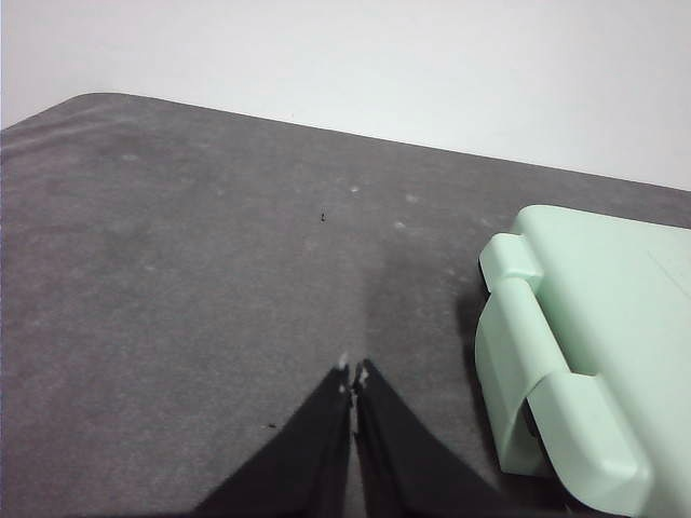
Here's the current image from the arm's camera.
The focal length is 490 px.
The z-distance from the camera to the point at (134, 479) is 223 millimeters.
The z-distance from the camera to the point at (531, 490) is 251 millimeters.
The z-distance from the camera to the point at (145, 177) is 479 millimeters.
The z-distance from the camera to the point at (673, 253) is 311 millimeters.
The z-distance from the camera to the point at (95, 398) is 255 millimeters.
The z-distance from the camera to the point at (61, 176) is 451 millimeters.
